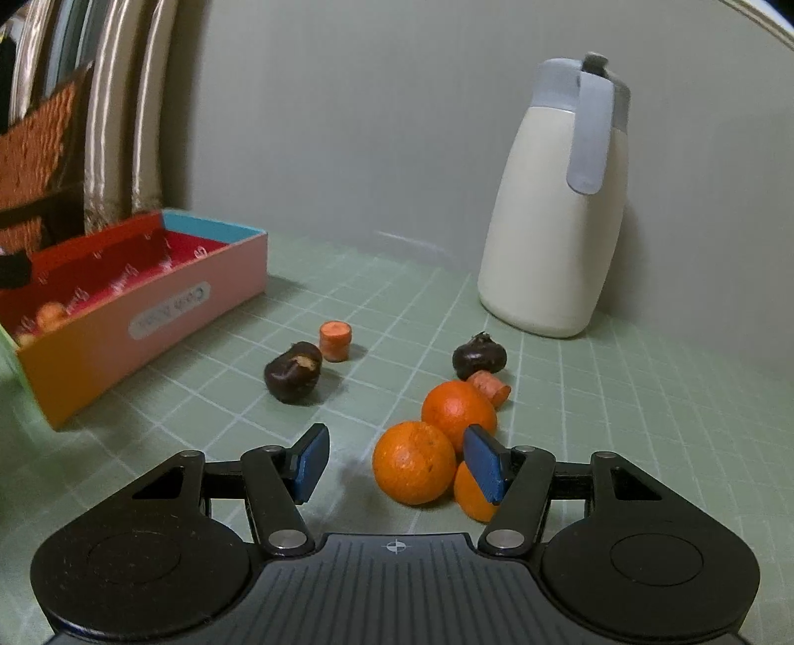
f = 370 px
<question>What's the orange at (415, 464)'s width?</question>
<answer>approx. 1.5 in</answer>
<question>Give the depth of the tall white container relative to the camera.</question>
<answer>approx. 10.6 in</answer>
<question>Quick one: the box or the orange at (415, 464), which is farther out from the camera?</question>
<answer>the box</answer>
